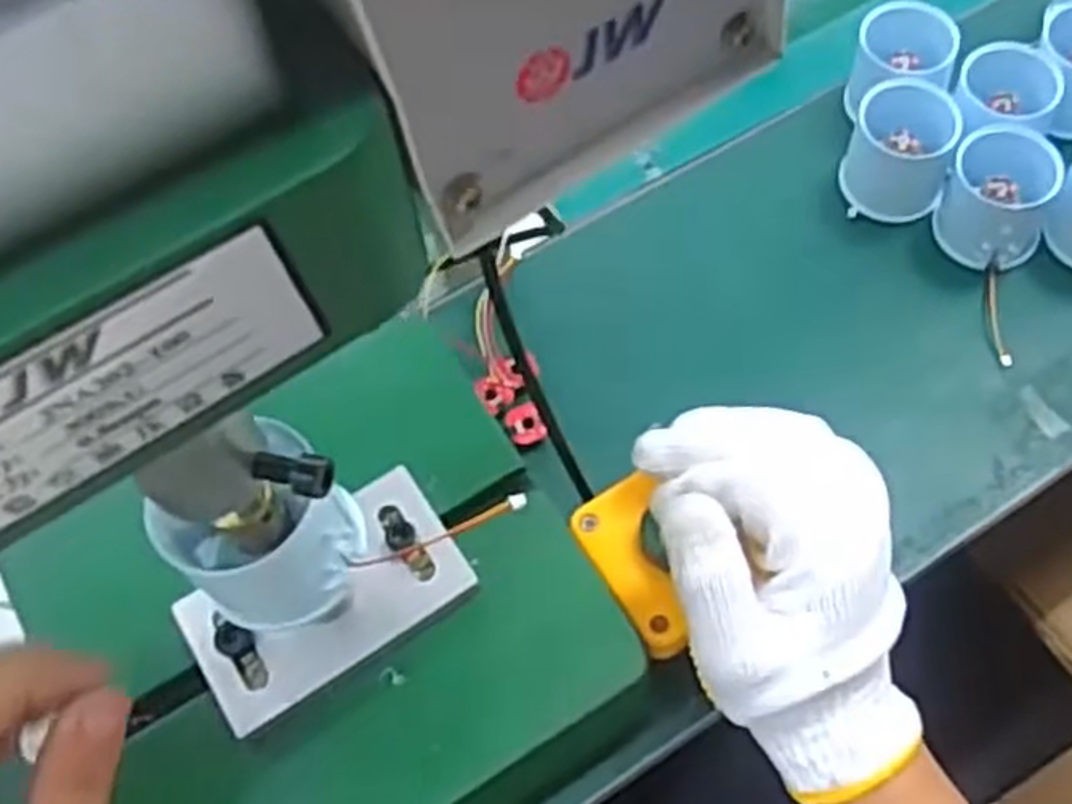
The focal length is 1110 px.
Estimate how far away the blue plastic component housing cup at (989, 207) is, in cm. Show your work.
Edge pixels: (1026, 127), (970, 270)
Real size ≈ 7.8 cm
Size in pixels = √((1026 - 970)² + (270 - 127)²) = 154 px
Depth = focal length · real size / size in pixels = 1110 · 7.8 / 154 = 56.2 cm
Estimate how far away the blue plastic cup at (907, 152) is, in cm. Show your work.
Edge pixels: (922, 81), (875, 223)
Real size ≈ 7.8 cm
Size in pixels = √((922 - 875)² + (223 - 81)²) = 150 px
Depth = focal length · real size / size in pixels = 1110 · 7.8 / 150 = 57.7 cm
